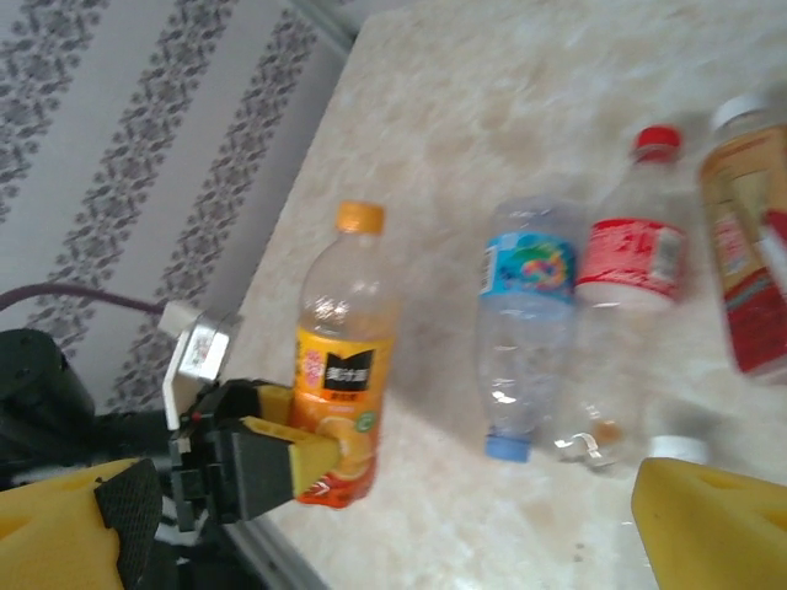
> If the blue-capped bottle seen at (525,306) rolls and bumps the orange-capped bottle seen at (348,320), does the orange-capped bottle seen at (348,320) get pushed right or left as the camera sees it? Format: JSON
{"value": "left"}
> With the picture turned half a revolution, where would the blue cap seen at (509,449) lie relative to the gripper, right or left? Format: JSON
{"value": "left"}
> Suppose the blue-capped bottle seen at (525,306) and the orange-capped bottle seen at (348,320) swapped positions. From the camera's view, which side of the orange-capped bottle seen at (348,320) would the blue-capped bottle seen at (525,306) sit on, left or right? Format: JSON
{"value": "left"}
> Using screen coordinates where y increases downward, is the dy needed to move a cursor from the orange-capped bottle seen at (348,320) to the blue cap seen at (509,449) positive or negative? Format: JSON
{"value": "positive"}
